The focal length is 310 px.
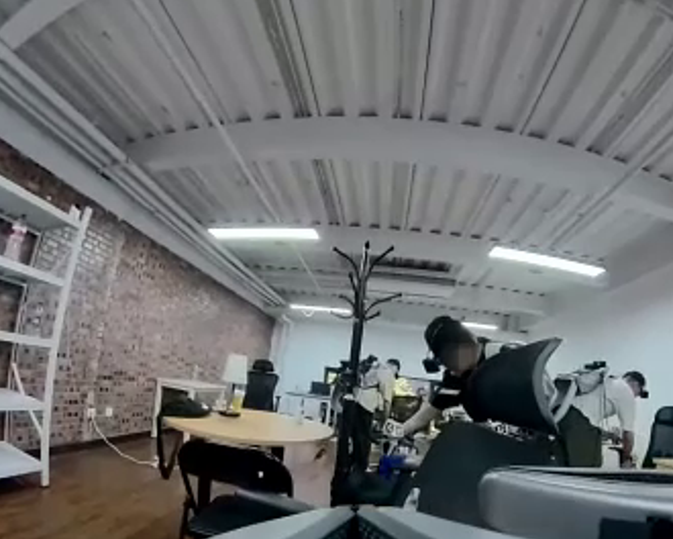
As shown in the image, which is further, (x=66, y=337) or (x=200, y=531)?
(x=66, y=337)

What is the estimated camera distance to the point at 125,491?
1557 millimetres

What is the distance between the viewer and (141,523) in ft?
3.970

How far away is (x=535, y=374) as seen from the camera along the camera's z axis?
0.394m

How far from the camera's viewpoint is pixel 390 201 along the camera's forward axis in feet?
10.980

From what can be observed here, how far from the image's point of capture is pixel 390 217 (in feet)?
11.929

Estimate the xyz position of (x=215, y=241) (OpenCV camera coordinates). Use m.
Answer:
(-1.535, -0.393, 3.908)

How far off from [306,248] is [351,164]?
1559 millimetres

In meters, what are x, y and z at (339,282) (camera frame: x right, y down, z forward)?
(0.049, 0.213, 5.165)

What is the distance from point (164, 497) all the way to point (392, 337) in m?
4.097

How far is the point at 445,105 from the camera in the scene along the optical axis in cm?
211.6

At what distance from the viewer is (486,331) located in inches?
193.00

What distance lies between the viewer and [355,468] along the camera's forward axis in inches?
55.73

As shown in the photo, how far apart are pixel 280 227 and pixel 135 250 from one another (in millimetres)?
1629

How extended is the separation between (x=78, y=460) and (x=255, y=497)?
8.006 ft

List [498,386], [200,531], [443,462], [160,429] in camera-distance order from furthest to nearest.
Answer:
[160,429] → [200,531] → [443,462] → [498,386]

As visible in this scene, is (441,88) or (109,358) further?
(109,358)

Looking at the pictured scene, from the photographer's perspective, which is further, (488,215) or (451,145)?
(488,215)

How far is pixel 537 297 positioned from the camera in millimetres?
4772

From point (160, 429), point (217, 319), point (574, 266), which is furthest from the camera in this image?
point (217, 319)

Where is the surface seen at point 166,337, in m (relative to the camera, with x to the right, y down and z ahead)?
(-2.090, 0.739, 3.444)

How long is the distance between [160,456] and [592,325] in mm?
5047

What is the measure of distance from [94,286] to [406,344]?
4.384 m
